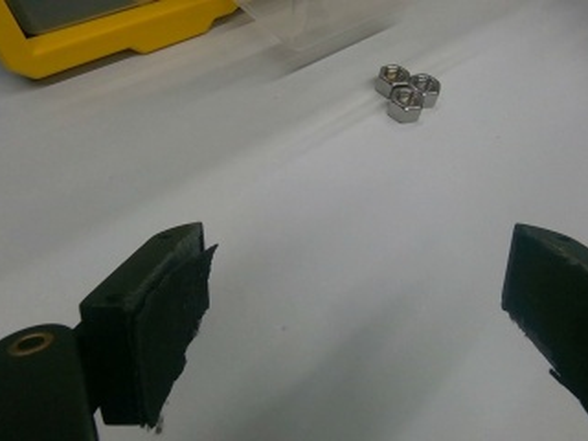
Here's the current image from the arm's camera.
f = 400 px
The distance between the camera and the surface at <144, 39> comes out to 27.8 centimeters.
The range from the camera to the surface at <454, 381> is 17.5 centimeters.
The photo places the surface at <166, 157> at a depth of 23.8 centimeters.
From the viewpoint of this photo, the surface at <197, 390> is 17.0 centimeters away.
